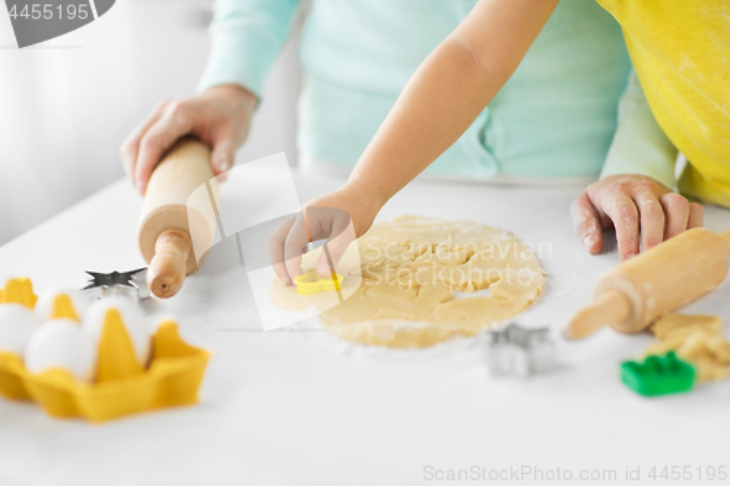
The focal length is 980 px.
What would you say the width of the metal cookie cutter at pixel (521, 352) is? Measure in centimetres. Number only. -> 5.9
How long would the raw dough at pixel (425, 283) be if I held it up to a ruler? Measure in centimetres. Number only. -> 26.2
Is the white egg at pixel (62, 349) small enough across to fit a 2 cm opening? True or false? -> false
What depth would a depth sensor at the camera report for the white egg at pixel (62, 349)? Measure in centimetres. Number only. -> 74.5
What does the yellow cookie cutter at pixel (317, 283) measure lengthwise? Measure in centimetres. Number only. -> 4.6
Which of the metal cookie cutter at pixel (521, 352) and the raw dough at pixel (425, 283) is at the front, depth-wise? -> metal cookie cutter
